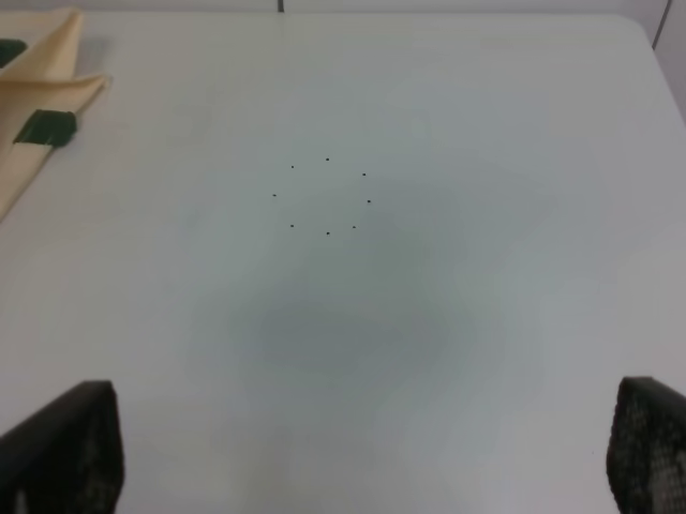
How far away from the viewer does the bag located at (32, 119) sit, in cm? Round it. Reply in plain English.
Relative to the camera, the bag located at (32, 119) sits at a depth of 60 centimetres.
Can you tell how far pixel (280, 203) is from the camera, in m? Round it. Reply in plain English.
From where the picture was taken, pixel (280, 203) is about 0.53 metres away.
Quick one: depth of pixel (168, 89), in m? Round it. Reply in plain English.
In camera coordinates, pixel (168, 89) has a depth of 0.65 metres.
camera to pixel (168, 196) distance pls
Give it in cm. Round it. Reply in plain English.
The depth of pixel (168, 196) is 54 centimetres.
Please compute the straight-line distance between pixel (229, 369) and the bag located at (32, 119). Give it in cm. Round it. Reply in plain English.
Measured point to point, pixel (229, 369) and the bag located at (32, 119) are 34 centimetres apart.
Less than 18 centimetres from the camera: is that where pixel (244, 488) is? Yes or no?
no
